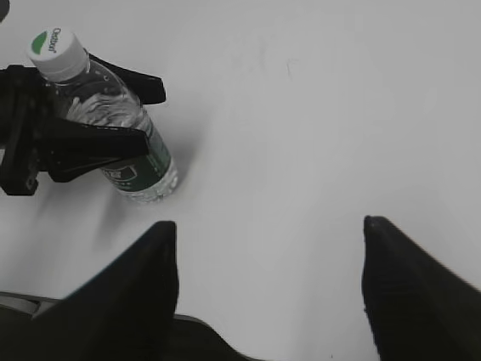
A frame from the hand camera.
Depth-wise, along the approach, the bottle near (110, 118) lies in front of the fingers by 8.5 in.
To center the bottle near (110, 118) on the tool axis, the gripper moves 4.7 in left and 1.1 in down.
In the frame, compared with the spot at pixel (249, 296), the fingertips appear higher.
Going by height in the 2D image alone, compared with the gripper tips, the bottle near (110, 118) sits higher.
